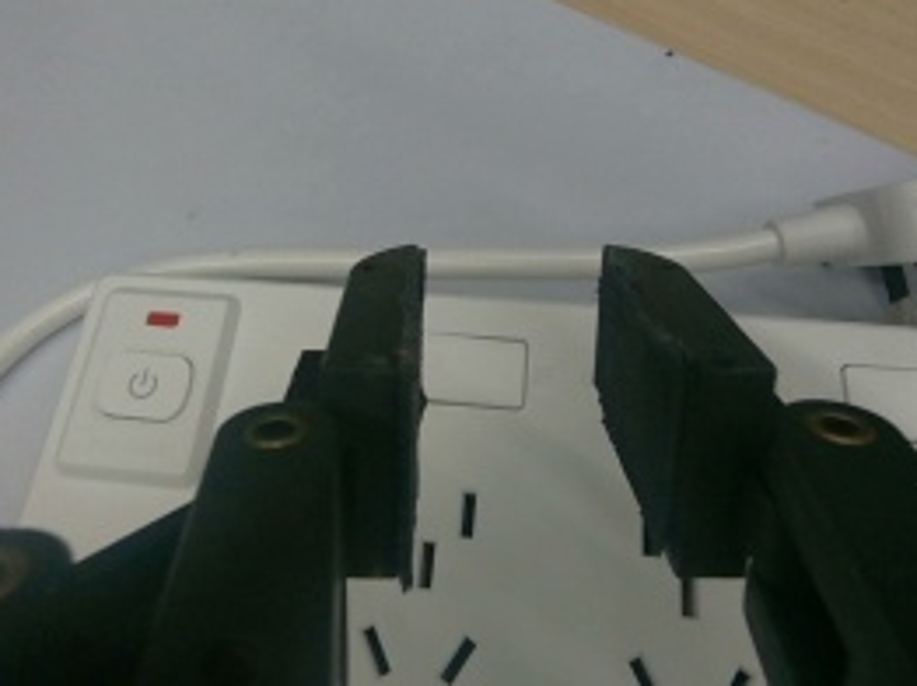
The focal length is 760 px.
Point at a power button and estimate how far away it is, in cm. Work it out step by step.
Location: (148, 379)
Endpoints: (103, 382), (191, 390)
Span in pixels = √((191 − 103)² + (390 − 382)²) = 88 px
Real span ≈ 1.8 cm
Distance = focal length × real span ÷ span in pixels = 760 × 1.8 ÷ 88 = 15.5 cm
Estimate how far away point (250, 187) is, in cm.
19.8
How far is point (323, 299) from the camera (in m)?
0.15
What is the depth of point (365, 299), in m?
0.09
